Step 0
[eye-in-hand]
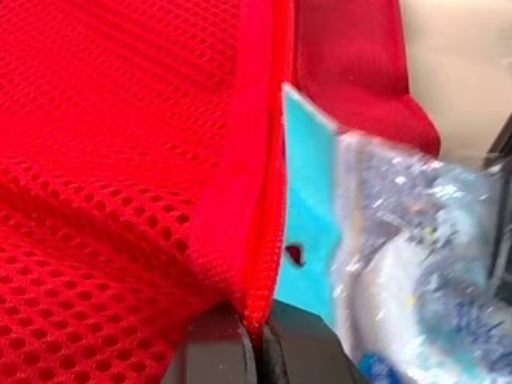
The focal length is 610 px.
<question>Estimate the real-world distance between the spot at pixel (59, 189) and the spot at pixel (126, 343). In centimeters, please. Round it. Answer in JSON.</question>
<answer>{"estimate_cm": 3}</answer>
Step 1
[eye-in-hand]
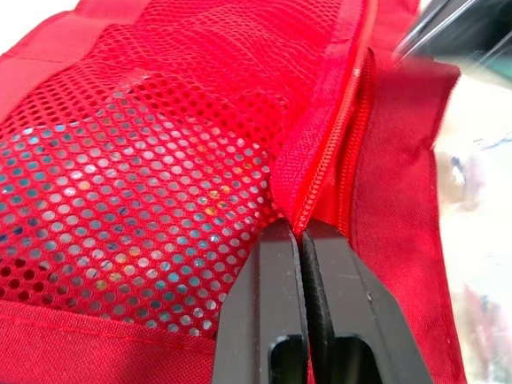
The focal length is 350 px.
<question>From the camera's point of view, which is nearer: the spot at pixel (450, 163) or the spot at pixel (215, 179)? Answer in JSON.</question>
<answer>{"estimate": "spot at pixel (215, 179)"}</answer>
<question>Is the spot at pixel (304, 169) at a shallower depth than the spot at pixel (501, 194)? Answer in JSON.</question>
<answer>{"estimate": true}</answer>
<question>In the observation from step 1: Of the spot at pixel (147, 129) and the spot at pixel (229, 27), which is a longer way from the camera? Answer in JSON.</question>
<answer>{"estimate": "spot at pixel (229, 27)"}</answer>
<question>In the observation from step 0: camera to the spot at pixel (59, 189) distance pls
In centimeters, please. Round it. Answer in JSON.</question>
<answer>{"estimate_cm": 11}</answer>
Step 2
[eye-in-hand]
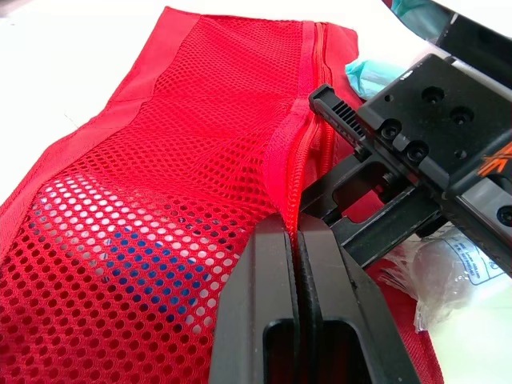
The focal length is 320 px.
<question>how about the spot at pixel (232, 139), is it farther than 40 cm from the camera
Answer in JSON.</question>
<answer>{"estimate": false}</answer>
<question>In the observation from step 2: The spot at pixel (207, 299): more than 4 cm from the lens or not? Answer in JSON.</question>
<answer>{"estimate": true}</answer>
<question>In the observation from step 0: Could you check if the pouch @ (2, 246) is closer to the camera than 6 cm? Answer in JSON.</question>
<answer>{"estimate": false}</answer>
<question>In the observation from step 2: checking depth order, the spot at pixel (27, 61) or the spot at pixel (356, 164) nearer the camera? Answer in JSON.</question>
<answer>{"estimate": "spot at pixel (356, 164)"}</answer>
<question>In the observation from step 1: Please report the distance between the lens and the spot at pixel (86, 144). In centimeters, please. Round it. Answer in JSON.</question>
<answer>{"estimate_cm": 10}</answer>
